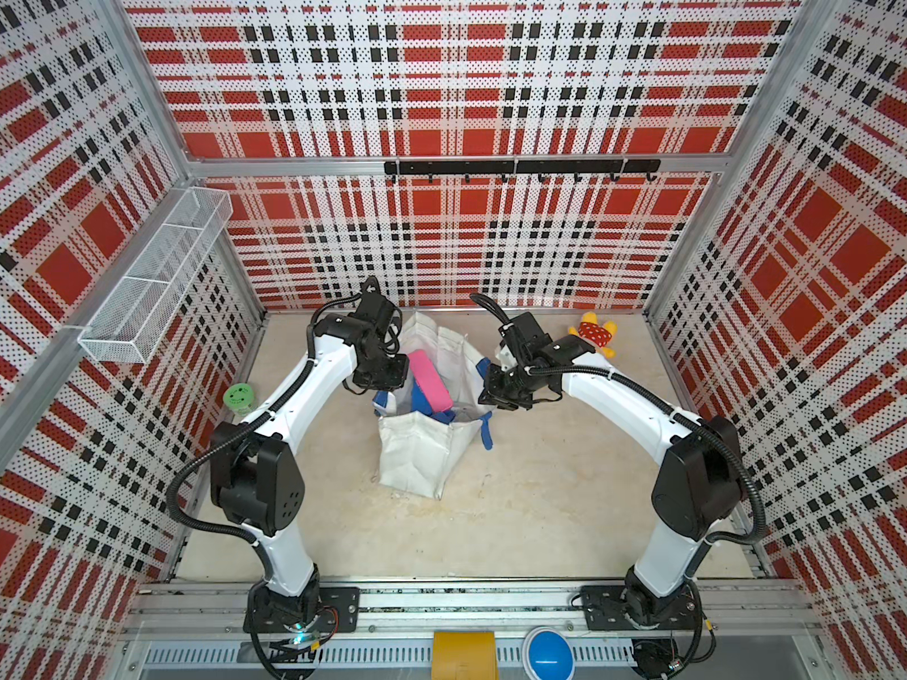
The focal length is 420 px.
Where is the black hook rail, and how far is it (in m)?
(532, 170), 0.926 m
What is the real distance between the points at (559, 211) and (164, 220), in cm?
86.9
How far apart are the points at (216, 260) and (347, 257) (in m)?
0.330
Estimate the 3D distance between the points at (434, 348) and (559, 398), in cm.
33.4
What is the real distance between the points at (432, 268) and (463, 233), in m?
0.142
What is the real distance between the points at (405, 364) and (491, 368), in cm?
16.0
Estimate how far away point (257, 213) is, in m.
1.022
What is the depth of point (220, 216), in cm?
83.7
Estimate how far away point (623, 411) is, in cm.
53.5
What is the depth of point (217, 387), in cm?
106.6
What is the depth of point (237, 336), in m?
1.183
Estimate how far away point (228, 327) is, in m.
1.126
